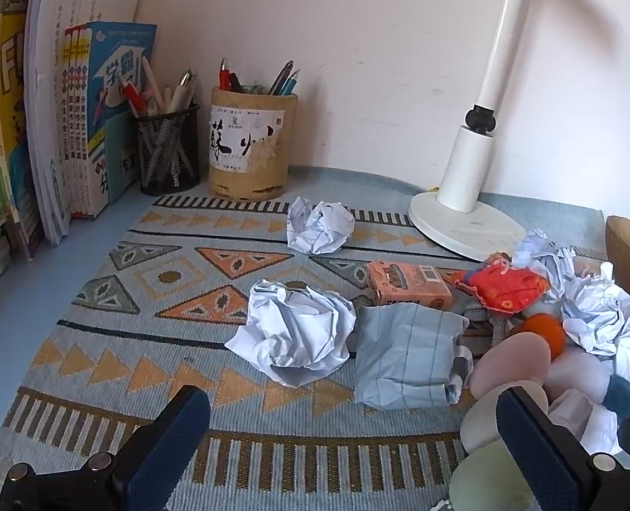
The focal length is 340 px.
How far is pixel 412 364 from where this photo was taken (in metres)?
0.16

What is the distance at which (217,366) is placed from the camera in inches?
7.17

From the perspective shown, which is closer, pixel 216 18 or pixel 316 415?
pixel 316 415

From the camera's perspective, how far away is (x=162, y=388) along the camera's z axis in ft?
0.54

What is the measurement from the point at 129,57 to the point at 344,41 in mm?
245

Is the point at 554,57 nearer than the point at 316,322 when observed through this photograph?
No

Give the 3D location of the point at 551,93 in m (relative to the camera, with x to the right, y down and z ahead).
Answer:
(0.320, -0.241, 0.358)

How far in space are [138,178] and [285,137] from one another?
20.6 centimetres

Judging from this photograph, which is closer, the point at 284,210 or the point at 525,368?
the point at 525,368

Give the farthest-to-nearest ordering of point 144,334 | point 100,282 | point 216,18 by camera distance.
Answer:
1. point 216,18
2. point 100,282
3. point 144,334

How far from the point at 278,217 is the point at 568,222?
451 mm

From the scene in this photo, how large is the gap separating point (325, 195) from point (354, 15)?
0.23 meters

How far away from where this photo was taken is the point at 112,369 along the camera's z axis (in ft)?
0.55

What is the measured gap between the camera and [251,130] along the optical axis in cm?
32.5

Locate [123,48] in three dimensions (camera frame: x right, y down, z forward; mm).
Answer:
(-208, -224, 273)

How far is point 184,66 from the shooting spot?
35.6cm

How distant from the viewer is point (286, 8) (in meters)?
0.32

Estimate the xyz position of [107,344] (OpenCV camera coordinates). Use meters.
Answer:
(-0.132, 0.052, 0.182)

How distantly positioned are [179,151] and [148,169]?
1.66 inches

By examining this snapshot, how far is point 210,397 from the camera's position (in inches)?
6.47

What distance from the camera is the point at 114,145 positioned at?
0.32 metres

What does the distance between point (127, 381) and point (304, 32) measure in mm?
385

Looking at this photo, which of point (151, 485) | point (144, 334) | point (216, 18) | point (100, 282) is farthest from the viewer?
point (216, 18)
